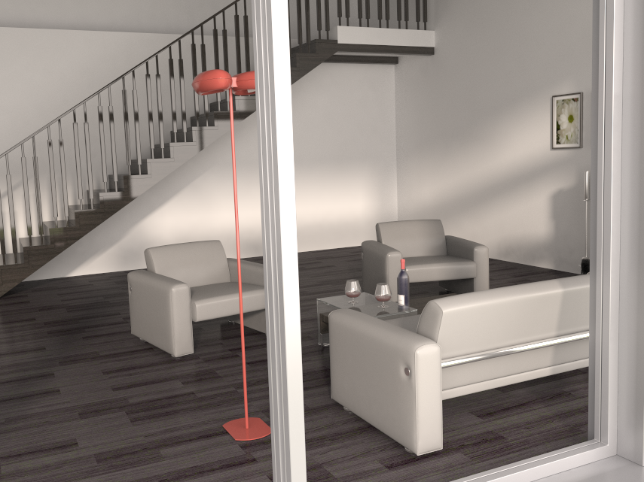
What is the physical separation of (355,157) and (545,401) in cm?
657

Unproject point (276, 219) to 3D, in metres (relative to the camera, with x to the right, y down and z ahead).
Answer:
(-0.15, -0.07, 2.10)

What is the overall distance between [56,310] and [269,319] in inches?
186

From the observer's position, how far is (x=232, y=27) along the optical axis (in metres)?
9.85

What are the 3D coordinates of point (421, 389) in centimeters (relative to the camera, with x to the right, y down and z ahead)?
(44, 65, 297)

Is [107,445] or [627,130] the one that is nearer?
[627,130]

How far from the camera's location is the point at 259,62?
6.86 ft

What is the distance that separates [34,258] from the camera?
23.2 feet

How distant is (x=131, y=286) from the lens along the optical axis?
5.10 metres

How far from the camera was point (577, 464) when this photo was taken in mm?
2891

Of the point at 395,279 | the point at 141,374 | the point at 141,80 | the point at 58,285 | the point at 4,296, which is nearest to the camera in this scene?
the point at 141,374

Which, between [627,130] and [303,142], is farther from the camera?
[303,142]

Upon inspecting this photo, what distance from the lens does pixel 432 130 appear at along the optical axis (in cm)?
933

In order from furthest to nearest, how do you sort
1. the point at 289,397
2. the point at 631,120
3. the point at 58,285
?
the point at 58,285
the point at 631,120
the point at 289,397

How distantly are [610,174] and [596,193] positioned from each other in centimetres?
16

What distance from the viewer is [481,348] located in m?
3.21

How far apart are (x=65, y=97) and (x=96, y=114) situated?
0.41m

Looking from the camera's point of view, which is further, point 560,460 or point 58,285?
point 58,285

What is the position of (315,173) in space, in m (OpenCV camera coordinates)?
(-0.09, -0.98, 9.61)

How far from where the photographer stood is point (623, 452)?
9.74 feet

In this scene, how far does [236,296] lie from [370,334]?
1732 mm

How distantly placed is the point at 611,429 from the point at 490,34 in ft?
20.4

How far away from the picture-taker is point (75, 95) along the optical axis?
8.01m
